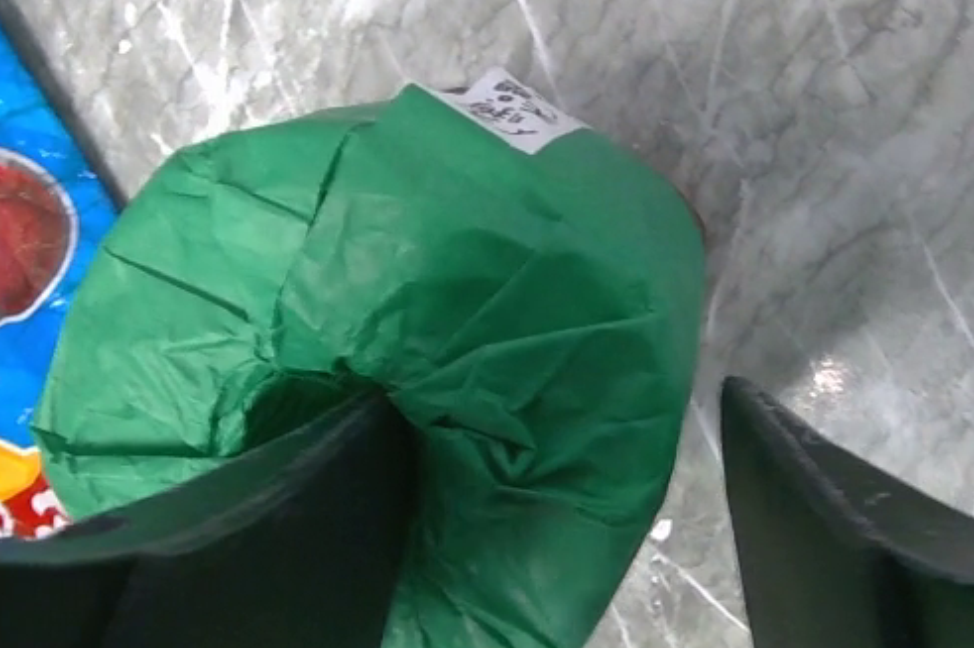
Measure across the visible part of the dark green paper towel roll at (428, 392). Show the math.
Real size ≈ 10.0 cm
Opposite edges: (149, 181), (636, 550)
Size in the image = √((636 - 149)² + (550 - 181)²) = 611 px
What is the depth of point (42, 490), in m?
0.256
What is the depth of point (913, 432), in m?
0.217
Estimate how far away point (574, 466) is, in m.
0.117
